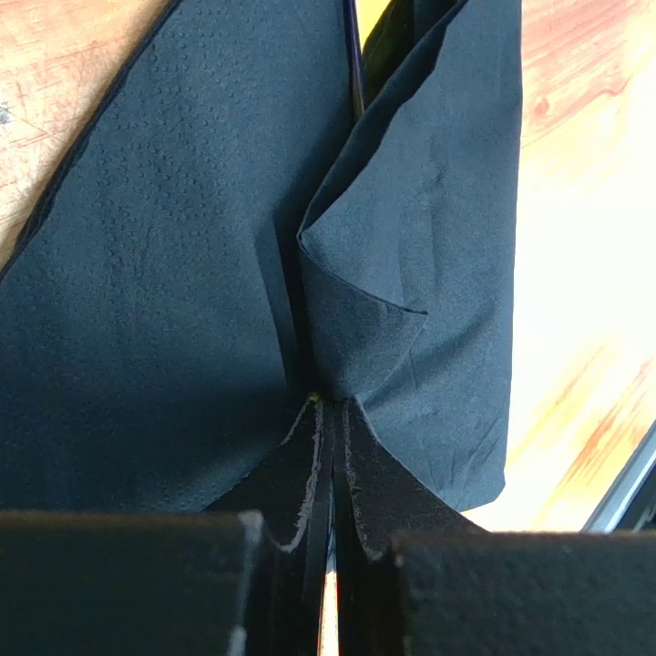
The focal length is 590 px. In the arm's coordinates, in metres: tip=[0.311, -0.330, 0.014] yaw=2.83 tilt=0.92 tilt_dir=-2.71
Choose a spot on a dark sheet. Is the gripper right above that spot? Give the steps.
Dark sheet: at (265, 253)
Where the gripper would land: (333, 408)
Error right in the picture: about -0.020 m
Error up in the picture: about 0.041 m
Picture right, in the arm's axes = (cos(yaw), sin(yaw)) = (cos(2.83), sin(2.83)) = (-0.952, 0.307)
Picture up, in the arm's axes = (-sin(yaw), cos(yaw)) = (-0.307, -0.952)
Move = error right * picture right + error up * picture up = -0.020 * (-0.952, 0.307) + 0.041 * (-0.307, -0.952) = (0.006, -0.045) m
Goal = tip + move = (0.311, -0.330) + (0.006, -0.045) = (0.317, -0.375) m
Distance to move = sqrt(0.006^2 + (-0.045)^2) = 0.045 m
Lined up (within 0.02 m)? 0.045 >= 0.02, so no
